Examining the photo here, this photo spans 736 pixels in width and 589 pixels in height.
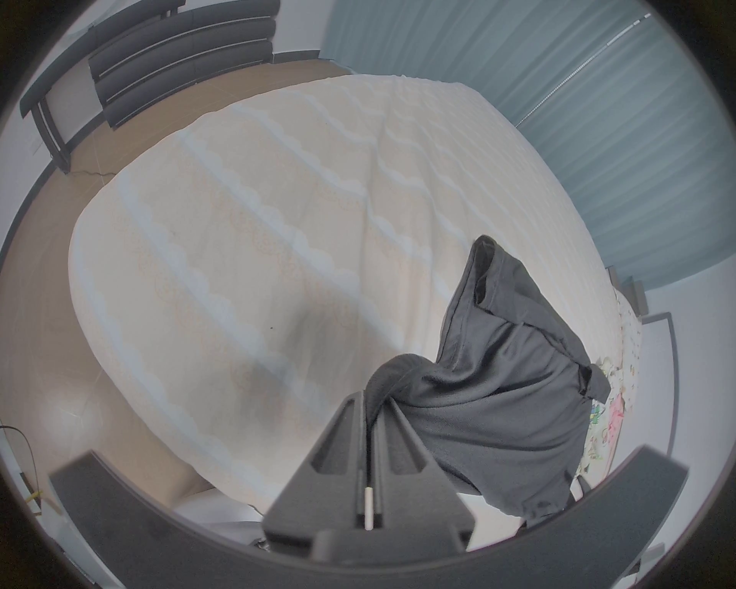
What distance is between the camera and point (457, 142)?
11.76 inches

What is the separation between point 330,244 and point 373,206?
6.2 cm

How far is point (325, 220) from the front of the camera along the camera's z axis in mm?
161

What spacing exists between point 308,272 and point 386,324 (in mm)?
73

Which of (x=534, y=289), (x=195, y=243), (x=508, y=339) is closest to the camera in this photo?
(x=195, y=243)

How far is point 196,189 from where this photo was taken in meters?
0.123

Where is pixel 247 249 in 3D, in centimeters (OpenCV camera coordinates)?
(-8.9, -3.3, 13.3)

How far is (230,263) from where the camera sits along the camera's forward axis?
0.126 m

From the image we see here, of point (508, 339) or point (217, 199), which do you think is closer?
point (217, 199)

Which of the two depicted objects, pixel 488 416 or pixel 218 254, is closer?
pixel 218 254

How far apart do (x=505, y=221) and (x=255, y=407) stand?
1.285 ft

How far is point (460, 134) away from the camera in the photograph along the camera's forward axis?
12.66 inches

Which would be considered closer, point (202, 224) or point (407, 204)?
point (202, 224)

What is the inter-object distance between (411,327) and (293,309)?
9.5 cm

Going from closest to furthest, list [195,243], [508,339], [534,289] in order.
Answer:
[195,243] < [508,339] < [534,289]

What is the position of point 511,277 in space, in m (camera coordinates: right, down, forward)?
(0.167, -0.019, 0.199)

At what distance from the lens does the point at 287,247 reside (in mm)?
144

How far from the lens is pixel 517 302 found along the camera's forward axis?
0.657 feet

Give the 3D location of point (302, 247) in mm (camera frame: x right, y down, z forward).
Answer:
(-50, -36, 148)

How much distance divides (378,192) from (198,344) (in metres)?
0.202

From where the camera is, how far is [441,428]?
0.146 meters

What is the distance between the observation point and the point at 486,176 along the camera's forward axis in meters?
0.296

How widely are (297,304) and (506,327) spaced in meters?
0.215
